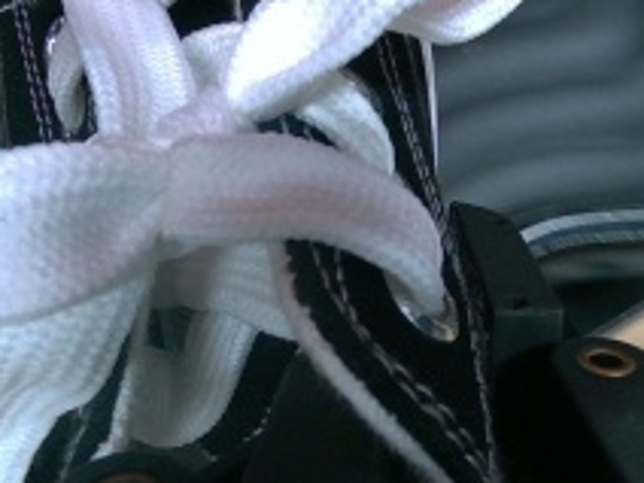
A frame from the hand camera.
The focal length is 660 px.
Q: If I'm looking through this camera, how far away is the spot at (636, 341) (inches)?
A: 10.3 inches
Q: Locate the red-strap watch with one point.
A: not in frame
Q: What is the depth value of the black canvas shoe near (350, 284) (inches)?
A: 3.0 inches
